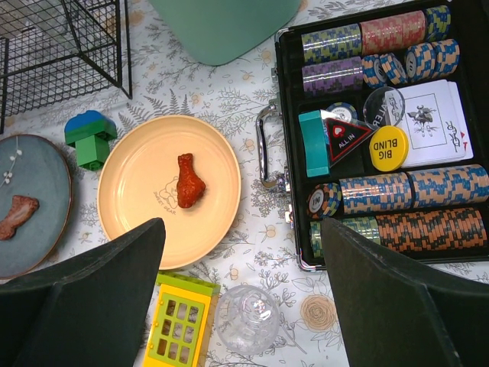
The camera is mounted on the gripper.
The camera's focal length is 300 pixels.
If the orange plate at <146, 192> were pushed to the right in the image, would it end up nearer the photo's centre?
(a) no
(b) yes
b
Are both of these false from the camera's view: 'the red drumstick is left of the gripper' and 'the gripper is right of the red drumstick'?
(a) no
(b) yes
a
